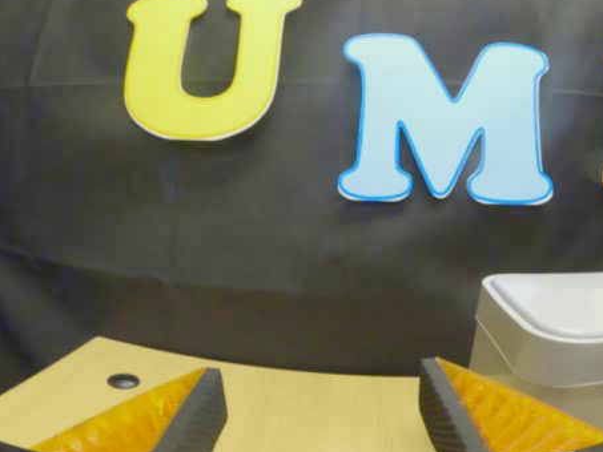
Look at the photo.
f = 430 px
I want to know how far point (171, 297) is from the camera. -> 791 mm
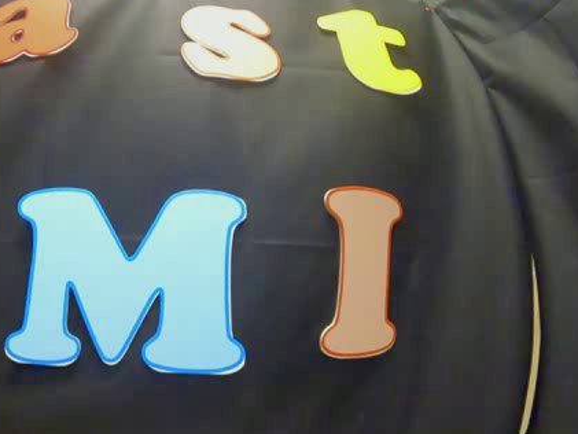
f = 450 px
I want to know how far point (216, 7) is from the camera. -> 807 mm
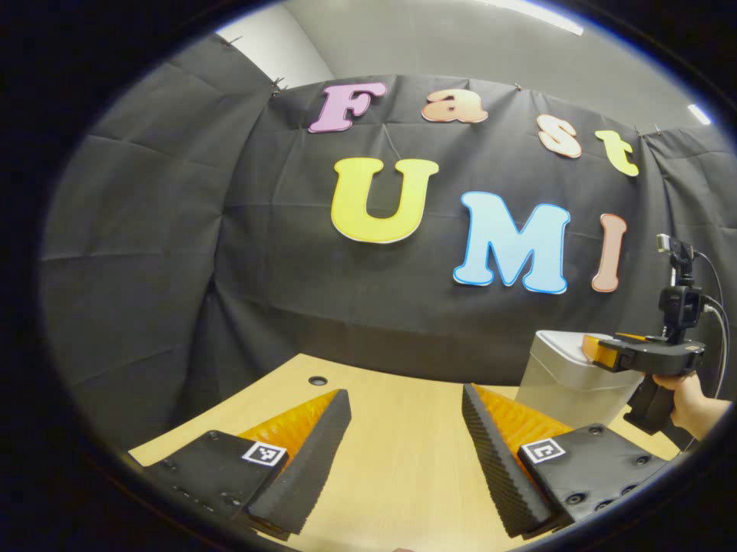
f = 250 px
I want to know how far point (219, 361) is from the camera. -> 972 mm
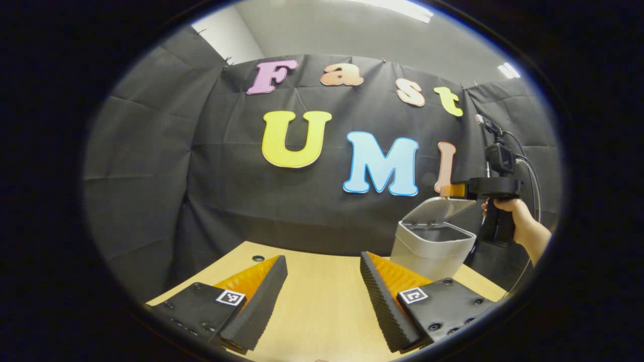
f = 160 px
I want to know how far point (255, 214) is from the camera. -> 780 mm
